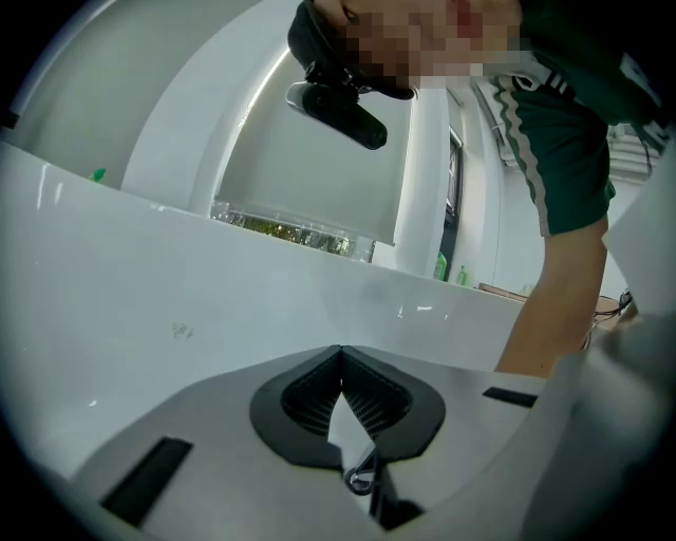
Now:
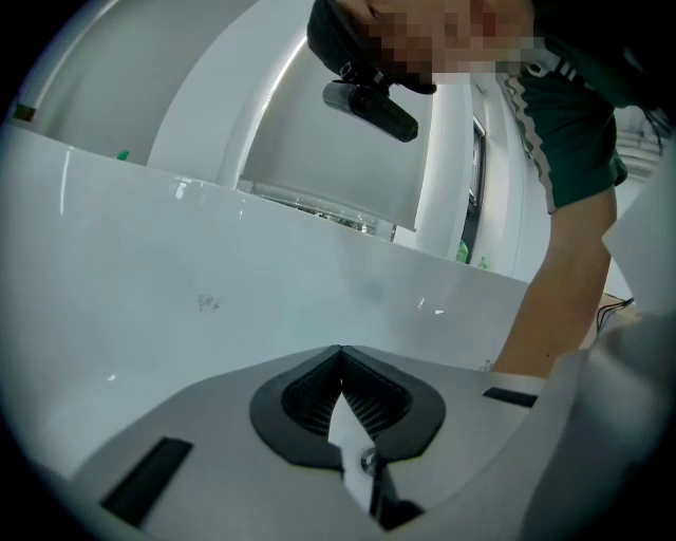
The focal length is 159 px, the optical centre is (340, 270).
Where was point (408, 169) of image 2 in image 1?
[386, 184]
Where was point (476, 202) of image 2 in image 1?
[454, 212]
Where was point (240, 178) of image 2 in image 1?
[215, 199]
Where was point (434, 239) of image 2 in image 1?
[414, 251]
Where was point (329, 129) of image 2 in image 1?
[306, 146]
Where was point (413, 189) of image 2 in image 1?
[391, 203]
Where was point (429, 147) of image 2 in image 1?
[407, 158]
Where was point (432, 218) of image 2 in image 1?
[411, 231]
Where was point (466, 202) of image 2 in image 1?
[443, 212]
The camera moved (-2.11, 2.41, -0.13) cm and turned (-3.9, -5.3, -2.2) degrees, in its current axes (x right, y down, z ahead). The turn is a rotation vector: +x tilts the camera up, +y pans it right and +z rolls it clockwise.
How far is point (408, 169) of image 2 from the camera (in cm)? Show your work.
Same point in image 1: (386, 184)
Lens distortion: too large to triangulate
Estimated depth ≈ 63.8 cm
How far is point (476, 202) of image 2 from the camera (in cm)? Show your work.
Same point in image 1: (454, 212)
Lens distortion: too large to triangulate
Estimated depth ≈ 105.8 cm
